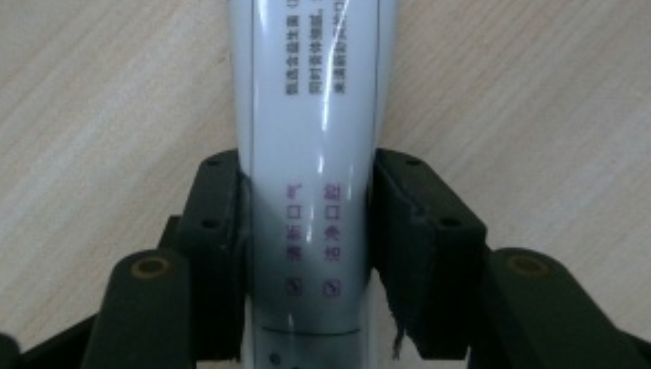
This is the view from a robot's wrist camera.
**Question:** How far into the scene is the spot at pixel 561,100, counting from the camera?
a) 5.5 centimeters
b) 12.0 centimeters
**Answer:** b

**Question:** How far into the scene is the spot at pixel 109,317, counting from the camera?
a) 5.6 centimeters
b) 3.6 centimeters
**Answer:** a

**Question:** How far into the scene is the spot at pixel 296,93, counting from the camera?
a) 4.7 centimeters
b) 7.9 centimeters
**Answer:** b

